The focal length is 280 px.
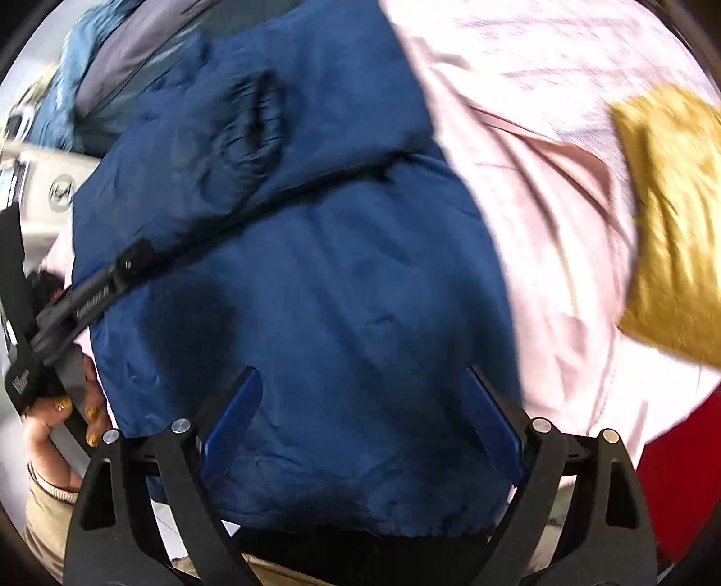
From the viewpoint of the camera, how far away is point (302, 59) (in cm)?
19.5

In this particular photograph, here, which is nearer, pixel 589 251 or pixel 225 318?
pixel 589 251

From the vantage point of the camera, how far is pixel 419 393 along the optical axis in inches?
8.22

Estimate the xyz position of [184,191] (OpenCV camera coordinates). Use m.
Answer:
(-0.166, -0.099, 0.220)

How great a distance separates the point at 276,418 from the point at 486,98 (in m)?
0.361

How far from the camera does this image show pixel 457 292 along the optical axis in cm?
19.6

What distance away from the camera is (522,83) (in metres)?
0.181

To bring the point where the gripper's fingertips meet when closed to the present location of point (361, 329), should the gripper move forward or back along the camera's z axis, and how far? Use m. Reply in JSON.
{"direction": "forward", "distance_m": 0.092}

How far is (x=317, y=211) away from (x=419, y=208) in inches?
3.36

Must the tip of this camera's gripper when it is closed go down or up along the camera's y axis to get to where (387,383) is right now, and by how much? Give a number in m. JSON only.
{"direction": "down", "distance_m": 0.036}

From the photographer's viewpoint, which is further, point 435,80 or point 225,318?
point 225,318

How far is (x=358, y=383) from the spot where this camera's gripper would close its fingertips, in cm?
10.1

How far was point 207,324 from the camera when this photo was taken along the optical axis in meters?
0.258

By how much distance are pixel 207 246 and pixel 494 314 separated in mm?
271

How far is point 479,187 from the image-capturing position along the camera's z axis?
207 millimetres

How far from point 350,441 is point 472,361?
12.9 centimetres

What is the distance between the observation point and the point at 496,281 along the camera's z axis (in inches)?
7.30

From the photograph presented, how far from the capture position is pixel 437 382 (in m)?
0.204

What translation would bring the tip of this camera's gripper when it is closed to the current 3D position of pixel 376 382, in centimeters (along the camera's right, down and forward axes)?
(1.5, 3.5, 9.0)

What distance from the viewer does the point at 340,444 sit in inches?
9.05

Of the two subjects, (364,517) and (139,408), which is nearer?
(364,517)

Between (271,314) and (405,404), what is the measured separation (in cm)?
14.0

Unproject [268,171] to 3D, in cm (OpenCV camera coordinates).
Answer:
(-7.4, -10.3, 21.1)

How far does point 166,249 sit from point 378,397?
0.850ft

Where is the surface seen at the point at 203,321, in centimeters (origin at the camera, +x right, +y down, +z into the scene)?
(-15.9, 2.9, 25.9)
